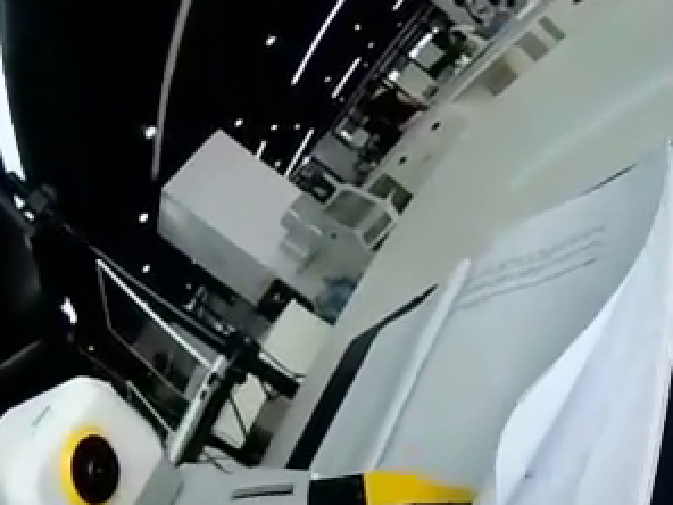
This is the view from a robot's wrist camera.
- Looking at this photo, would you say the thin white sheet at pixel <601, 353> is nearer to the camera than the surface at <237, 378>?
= Yes.
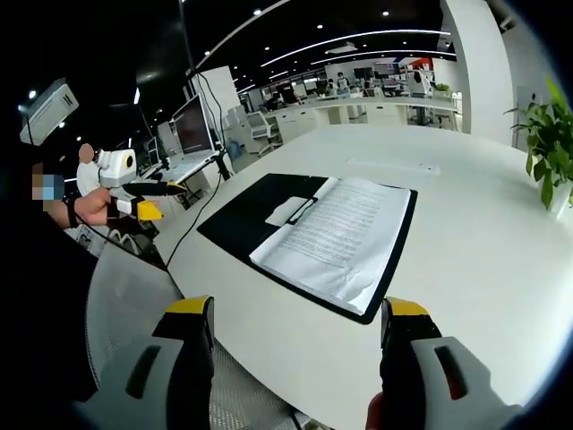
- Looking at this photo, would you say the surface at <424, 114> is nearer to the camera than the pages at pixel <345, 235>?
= No.
